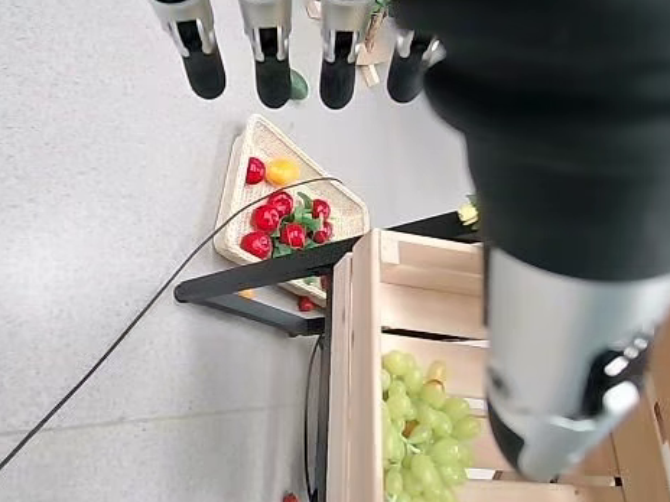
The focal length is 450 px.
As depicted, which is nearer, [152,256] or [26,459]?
[26,459]

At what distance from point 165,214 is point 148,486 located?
0.442m

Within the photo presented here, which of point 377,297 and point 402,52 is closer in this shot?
point 402,52

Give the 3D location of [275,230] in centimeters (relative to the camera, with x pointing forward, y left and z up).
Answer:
(98.4, 13.1, 4.6)

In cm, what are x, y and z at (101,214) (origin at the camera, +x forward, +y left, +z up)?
(72.5, 38.0, 6.0)

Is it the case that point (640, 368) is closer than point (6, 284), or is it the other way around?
point (640, 368)

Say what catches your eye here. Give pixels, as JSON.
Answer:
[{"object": "shallow woven basket", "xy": [236, 178]}]

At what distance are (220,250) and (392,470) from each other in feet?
1.882

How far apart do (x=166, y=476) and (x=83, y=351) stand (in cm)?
23.2

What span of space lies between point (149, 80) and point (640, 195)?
3.143 feet

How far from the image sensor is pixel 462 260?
473mm

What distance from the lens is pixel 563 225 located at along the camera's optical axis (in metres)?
0.065

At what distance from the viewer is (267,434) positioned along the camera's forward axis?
2.848 feet

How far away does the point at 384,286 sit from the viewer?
1.743 ft

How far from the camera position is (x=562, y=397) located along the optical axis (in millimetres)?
84

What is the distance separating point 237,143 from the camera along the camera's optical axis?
3.247 ft

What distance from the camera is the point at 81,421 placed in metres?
0.617

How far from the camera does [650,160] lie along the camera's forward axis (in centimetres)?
5.6
